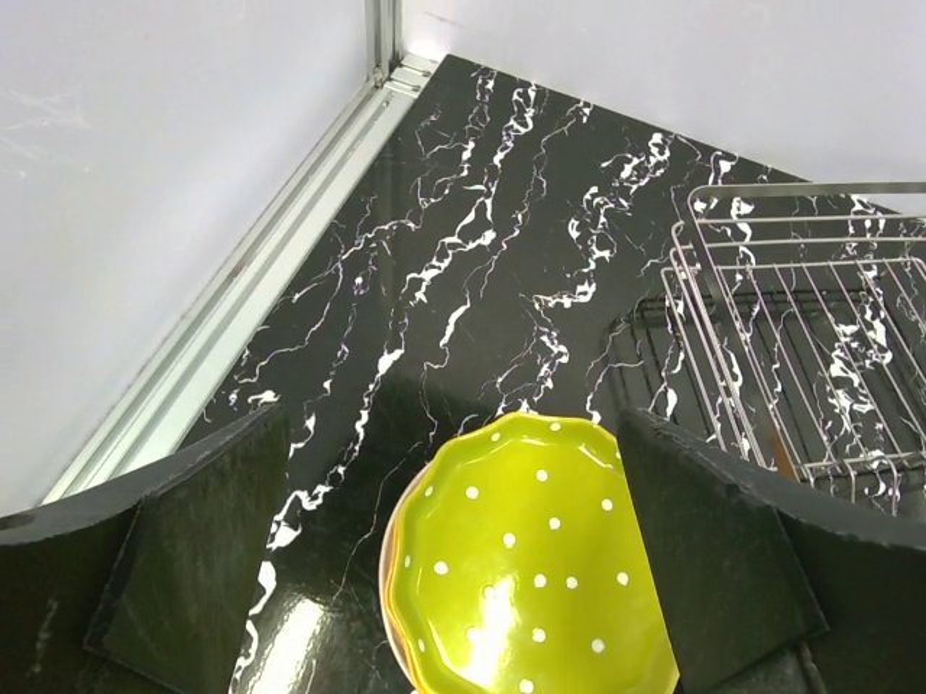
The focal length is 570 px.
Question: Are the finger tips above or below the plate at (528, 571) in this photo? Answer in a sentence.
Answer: The finger tips appear above the plate at (528, 571) in the photo.

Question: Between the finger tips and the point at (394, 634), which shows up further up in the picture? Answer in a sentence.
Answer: In the picture, the finger tips appear further up.

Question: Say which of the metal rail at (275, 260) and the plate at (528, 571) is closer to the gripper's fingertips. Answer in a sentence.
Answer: Go with the plate.

